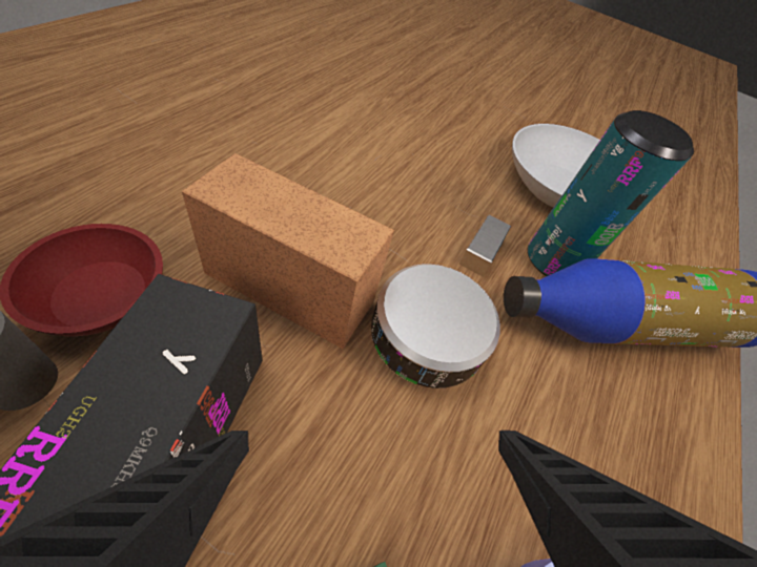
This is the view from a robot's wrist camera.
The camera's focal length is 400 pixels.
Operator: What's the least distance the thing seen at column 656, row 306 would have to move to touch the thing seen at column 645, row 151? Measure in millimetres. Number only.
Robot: 8
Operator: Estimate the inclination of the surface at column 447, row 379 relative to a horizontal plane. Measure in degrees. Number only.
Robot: 90
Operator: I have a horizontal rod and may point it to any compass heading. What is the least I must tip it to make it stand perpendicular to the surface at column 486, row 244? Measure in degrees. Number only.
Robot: 90
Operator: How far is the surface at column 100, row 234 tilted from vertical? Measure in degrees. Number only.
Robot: 20
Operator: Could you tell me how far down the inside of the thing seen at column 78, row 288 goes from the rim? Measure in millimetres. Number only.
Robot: 22
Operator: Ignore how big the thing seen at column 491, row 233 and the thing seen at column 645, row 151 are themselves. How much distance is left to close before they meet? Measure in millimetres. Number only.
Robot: 22
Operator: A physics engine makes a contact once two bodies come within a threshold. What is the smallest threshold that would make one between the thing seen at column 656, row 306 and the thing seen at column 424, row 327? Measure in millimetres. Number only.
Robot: 16
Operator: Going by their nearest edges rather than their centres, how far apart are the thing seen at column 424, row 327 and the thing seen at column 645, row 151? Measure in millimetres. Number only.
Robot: 85
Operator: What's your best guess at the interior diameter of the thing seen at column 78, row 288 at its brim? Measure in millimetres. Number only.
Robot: 77
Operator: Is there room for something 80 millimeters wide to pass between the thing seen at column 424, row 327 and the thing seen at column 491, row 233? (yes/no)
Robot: no
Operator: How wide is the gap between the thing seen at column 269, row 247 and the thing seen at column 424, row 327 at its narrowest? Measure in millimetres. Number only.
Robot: 5
